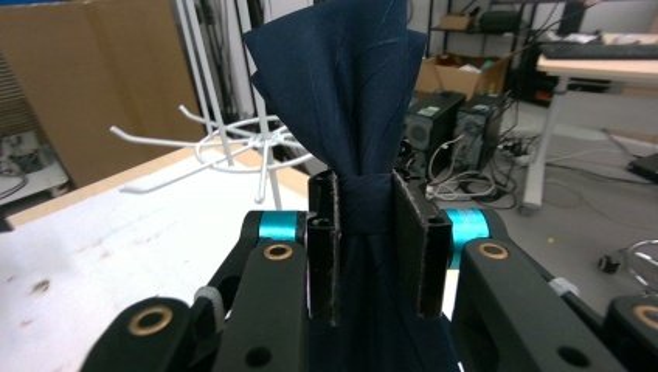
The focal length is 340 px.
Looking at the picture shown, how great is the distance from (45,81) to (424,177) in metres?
1.838

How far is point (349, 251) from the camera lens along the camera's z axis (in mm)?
97

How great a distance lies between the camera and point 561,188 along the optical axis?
1.580 m

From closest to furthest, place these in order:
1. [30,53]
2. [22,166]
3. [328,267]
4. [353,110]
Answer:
[328,267]
[353,110]
[30,53]
[22,166]

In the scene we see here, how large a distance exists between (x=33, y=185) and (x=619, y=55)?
2.646 m

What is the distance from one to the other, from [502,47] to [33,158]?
321.3 centimetres

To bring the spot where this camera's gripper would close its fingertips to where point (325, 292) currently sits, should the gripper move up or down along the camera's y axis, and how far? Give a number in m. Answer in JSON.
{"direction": "down", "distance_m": 0.020}

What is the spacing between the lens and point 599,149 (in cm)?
186.1

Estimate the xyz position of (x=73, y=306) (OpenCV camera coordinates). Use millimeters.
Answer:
(-295, 140, 387)

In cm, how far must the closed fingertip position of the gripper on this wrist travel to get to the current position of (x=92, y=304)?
41.5

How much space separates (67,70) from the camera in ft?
5.192

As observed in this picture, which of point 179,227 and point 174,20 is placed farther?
point 174,20

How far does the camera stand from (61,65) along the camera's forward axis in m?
1.561

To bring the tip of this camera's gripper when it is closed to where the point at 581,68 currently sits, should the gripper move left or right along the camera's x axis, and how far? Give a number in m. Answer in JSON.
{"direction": "right", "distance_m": 0.768}

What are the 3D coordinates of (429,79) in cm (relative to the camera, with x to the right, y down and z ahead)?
(73.0, -77.3, 246.3)

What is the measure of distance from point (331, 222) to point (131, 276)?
0.432m

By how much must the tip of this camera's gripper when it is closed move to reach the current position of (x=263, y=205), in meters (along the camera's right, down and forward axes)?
(-0.113, 0.025, 0.419)

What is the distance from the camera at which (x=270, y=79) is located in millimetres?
98

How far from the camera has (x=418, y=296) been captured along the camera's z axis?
0.269 feet

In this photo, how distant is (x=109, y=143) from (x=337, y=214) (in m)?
2.120

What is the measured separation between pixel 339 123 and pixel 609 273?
4.804ft

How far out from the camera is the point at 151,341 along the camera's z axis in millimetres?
49

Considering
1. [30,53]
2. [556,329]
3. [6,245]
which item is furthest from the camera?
[30,53]

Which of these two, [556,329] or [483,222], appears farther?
[483,222]

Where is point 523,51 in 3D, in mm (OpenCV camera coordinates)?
(1331, -915, 2293)

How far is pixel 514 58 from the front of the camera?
91.15 inches

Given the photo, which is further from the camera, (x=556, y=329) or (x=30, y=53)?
(x=30, y=53)
